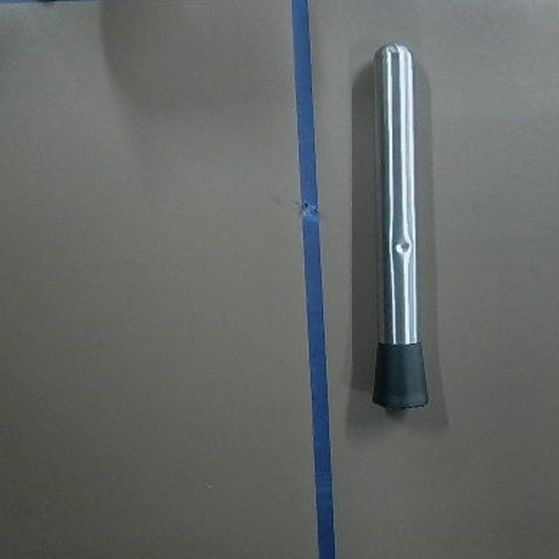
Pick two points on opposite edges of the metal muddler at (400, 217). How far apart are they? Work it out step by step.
Actual size ~ 20.5 cm
Edges: (400, 45), (400, 407)
Size in pixels = 407 - 45 = 362 px
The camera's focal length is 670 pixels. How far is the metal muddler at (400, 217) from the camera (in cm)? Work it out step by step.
Depth = focal length * actual size / size in pixels = 670 * 20.5 / 362 = 37.9 cm
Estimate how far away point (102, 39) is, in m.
0.389
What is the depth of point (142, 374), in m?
0.389
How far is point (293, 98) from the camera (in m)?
0.396
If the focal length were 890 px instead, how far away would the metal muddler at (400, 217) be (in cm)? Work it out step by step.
Depth = focal length * actual size / size in pixels = 890 * 20.5 / 362 = 50.4 cm
